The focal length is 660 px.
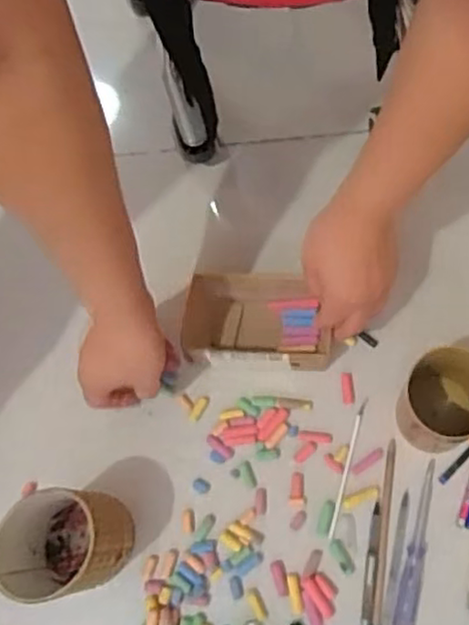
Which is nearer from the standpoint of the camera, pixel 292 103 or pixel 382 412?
pixel 382 412

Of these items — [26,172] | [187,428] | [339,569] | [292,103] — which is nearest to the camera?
[26,172]

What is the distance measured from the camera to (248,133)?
73.9 centimetres

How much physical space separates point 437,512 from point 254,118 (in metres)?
0.46

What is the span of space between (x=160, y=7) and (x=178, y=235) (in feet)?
1.01

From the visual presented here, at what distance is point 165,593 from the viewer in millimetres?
606

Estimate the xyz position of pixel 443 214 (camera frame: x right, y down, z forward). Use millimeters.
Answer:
(231, -109, 693)

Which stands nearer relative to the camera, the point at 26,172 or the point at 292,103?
the point at 26,172

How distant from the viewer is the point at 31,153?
403 mm

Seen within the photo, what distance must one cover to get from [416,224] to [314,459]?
10.62 inches

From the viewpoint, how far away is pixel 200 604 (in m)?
0.60

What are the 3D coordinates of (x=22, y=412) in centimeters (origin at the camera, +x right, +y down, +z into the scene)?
(-19.1, 9.1, 67.9)

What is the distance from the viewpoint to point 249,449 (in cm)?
63.5

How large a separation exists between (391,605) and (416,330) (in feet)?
0.82

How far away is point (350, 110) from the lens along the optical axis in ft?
2.34

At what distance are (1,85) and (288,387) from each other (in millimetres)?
381

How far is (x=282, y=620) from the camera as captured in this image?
0.58 m

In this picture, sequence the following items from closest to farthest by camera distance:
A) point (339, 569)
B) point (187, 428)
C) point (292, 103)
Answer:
1. point (339, 569)
2. point (187, 428)
3. point (292, 103)

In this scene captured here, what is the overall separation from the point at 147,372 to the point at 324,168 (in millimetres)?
303

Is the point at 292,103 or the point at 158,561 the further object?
the point at 292,103

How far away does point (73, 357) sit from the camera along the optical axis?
2.265ft

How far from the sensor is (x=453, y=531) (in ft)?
1.91

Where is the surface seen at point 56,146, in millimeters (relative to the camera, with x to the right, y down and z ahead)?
(-99, -98, 405)
